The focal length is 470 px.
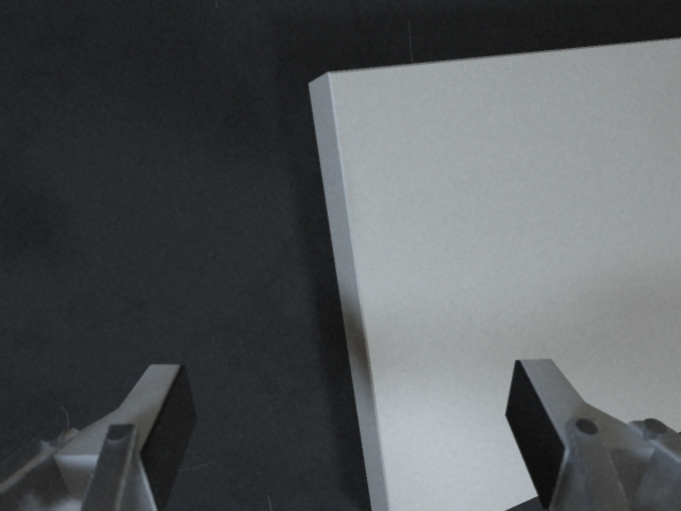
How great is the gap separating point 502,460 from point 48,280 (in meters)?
0.206

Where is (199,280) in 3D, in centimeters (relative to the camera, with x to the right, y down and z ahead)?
(-5.5, 1.0, 18.2)

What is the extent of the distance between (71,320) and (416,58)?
0.557ft

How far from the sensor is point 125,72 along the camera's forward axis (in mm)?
161

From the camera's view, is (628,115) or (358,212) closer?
(358,212)

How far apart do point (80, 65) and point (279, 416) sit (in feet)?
0.508

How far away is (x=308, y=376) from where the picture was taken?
0.205 metres

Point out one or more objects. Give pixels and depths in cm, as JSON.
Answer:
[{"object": "box", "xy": [501, 252], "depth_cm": 19.6}]

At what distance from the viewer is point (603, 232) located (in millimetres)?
214

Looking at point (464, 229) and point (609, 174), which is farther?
point (609, 174)

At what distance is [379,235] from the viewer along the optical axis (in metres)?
0.176

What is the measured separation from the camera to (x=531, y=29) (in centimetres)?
21.2

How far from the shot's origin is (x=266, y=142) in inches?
7.13

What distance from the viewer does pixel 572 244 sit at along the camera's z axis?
209 millimetres

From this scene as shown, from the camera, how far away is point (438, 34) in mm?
197

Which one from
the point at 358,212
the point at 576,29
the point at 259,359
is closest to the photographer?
the point at 358,212

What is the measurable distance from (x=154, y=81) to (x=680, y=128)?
0.231 meters

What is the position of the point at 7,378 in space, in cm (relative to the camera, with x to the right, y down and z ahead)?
(-11.8, 4.4, 16.6)
